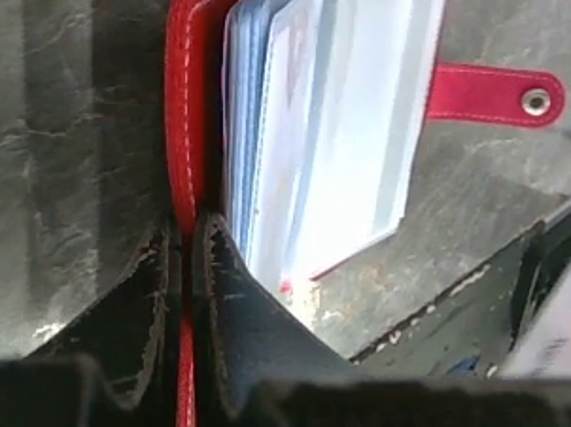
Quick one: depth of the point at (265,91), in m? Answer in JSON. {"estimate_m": 0.136}
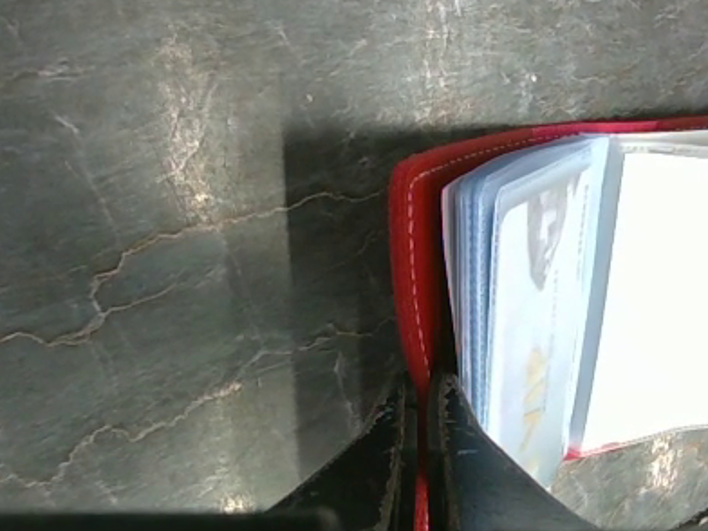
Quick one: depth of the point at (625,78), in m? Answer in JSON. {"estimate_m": 0.181}
